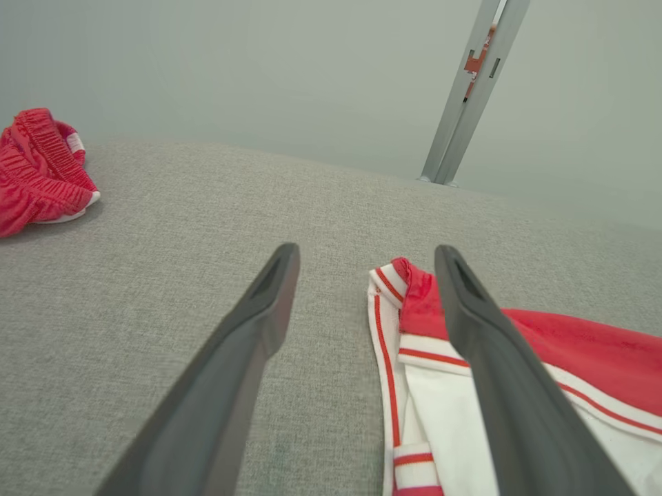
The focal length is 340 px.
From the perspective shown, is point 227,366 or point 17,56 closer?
point 227,366

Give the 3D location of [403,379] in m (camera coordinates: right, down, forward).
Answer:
(0.043, 0.079, 0.200)

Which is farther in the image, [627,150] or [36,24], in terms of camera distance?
[627,150]

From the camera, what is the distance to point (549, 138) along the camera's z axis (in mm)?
661

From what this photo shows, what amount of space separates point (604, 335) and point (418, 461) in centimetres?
16.9

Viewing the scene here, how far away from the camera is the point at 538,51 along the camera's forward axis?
1.852ft

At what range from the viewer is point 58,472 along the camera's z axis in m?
0.148

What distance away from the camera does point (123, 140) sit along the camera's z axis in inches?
15.17

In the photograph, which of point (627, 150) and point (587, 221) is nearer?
point (587, 221)

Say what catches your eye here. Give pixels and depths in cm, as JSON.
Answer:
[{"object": "grey metal post", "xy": [478, 92], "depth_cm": 61.9}]

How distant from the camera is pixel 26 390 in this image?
0.557 feet

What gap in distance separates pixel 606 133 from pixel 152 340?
0.864 meters

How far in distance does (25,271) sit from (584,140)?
887 mm

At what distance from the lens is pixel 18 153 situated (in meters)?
0.246

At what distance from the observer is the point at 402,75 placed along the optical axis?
60.9 centimetres

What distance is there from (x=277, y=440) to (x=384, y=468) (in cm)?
5.5

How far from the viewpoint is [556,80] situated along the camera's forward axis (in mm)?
592

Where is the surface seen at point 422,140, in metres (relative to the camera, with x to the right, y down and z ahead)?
(0.191, -0.227, 0.685)
